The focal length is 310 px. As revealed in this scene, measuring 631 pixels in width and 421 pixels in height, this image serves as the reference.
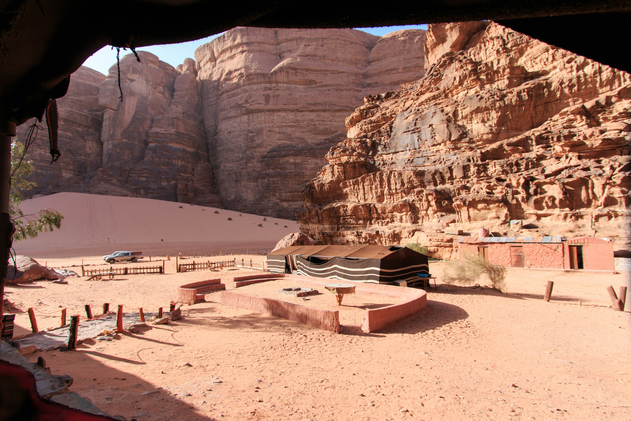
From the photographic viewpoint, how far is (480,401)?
183 inches

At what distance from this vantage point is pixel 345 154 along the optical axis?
34938 mm

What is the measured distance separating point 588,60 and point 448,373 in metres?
32.3

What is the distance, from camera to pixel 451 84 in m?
30.2

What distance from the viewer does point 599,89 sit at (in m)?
21.9

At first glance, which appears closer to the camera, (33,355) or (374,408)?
(374,408)

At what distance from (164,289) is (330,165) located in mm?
24668

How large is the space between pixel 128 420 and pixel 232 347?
3.54m

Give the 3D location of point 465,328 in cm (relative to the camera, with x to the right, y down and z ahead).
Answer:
(398, 313, 815)

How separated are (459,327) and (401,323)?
150 cm

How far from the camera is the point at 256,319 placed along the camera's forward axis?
9.05 m

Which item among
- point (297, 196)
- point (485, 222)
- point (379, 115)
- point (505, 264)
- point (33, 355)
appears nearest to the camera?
point (33, 355)

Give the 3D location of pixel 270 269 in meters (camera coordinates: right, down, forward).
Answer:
(-2.80, 3.66, 19.03)

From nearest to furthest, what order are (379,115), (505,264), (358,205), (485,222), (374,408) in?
1. (374,408)
2. (505,264)
3. (485,222)
4. (358,205)
5. (379,115)

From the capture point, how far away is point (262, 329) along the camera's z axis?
808 centimetres

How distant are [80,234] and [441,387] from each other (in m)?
45.2

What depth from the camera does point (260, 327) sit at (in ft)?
27.2

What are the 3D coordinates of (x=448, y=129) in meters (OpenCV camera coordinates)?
(12.18, -7.42, 28.25)

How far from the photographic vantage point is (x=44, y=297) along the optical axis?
481 inches

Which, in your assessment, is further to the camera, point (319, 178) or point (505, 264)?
point (319, 178)

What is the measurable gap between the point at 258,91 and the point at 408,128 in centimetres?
4841

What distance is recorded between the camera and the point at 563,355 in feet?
20.7

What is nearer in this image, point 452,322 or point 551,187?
point 452,322
